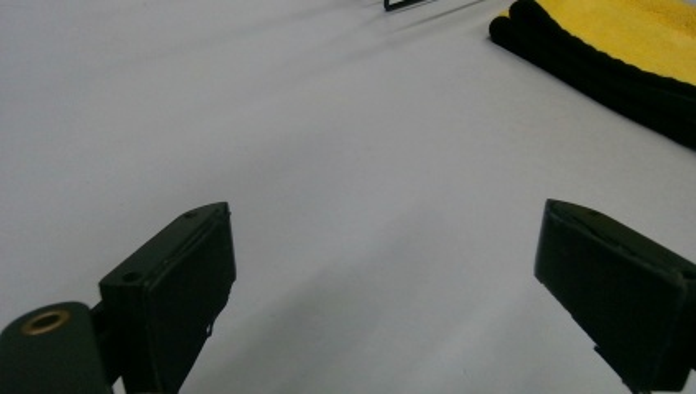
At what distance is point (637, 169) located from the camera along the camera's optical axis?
7.90 inches

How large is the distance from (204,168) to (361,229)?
81 millimetres

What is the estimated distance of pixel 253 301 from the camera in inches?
5.34

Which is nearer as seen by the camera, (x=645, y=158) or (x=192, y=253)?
(x=192, y=253)

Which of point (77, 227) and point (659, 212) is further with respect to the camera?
point (659, 212)

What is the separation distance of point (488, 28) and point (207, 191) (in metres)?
0.247

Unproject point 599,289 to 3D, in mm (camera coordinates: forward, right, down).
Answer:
(73, 52, 19)

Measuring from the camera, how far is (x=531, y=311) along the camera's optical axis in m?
0.144

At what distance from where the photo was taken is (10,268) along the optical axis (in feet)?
0.438

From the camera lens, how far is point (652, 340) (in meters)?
0.063

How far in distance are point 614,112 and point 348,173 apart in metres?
0.187

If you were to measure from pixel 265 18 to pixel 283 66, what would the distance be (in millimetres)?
59

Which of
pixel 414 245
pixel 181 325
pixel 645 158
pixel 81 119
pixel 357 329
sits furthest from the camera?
pixel 645 158

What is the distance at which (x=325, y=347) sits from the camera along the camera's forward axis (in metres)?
0.128

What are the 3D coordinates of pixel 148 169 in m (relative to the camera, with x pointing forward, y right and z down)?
(0.167, -0.094, -0.013)

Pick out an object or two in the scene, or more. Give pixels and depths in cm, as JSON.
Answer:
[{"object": "cloth", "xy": [624, 33], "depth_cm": 27.4}]

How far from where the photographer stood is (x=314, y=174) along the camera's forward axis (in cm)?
17.5

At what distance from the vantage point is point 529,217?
0.173 meters
